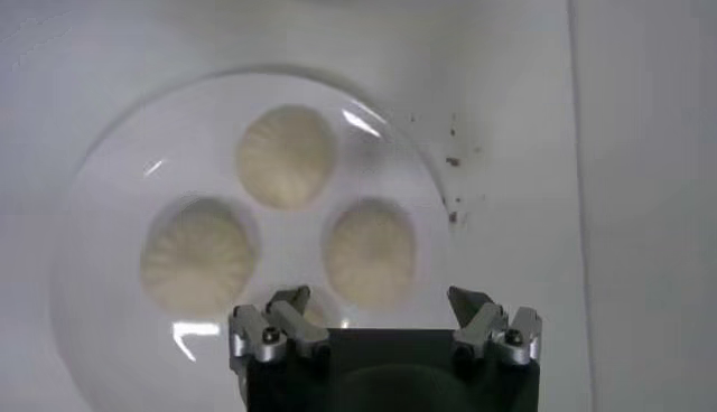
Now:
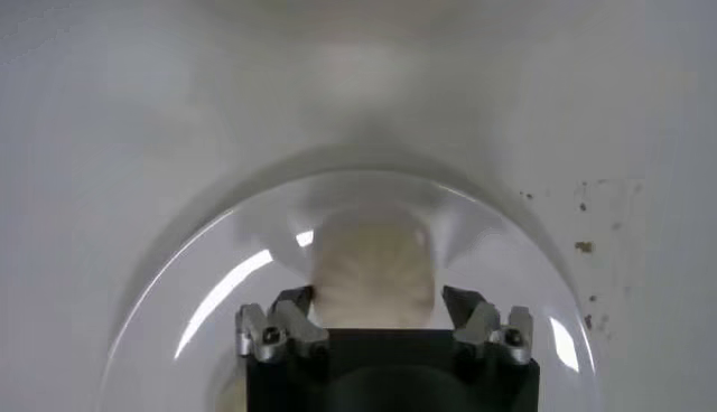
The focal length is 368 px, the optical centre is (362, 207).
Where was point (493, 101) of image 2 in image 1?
[389, 46]
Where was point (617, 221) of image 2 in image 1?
[480, 145]
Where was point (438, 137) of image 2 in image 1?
[345, 66]
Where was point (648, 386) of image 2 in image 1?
[497, 273]
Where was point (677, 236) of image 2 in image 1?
[525, 163]
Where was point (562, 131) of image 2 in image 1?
[441, 74]
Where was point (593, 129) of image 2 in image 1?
[464, 76]
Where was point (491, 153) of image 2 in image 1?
[385, 83]
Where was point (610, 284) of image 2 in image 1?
[472, 192]
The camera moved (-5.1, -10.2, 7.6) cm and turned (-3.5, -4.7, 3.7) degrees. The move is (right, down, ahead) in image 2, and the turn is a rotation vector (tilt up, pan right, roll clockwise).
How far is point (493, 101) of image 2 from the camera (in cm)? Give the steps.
Same point in image 1: (389, 46)
Lens distortion: small
Without the rotation = (389, 46) rotated by (3.5, 4.7, -3.7) degrees = (409, 14)
Parallax in y = 14 - 101 = -87 px
Pixels from centre = 14 - 207 = -193 px
Depth = (focal length * move down - pixels from centre * move ahead) / parallax = (368 * (-10.2) - (-193) * 7.6) / (-87) = (-3753.6 - (-1466.8)) / (-87) = -2286.8 / (-87) = 26.3 cm
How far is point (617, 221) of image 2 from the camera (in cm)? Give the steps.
Same point in image 1: (480, 145)
Lens distortion: small
Without the rotation = (480, 145) rotated by (3.5, 4.7, -3.7) degrees = (511, 110)
Parallax in y = 110 - 221 = -111 px
Pixels from centre = 110 - 207 = -97 px
Depth = (focal length * move down - pixels from centre * move ahead) / parallax = (368 * (-10.2) - (-97) * 7.6) / (-111) = (-3753.6 - (-737.2)) / (-111) = -3016.4 / (-111) = 27.2 cm
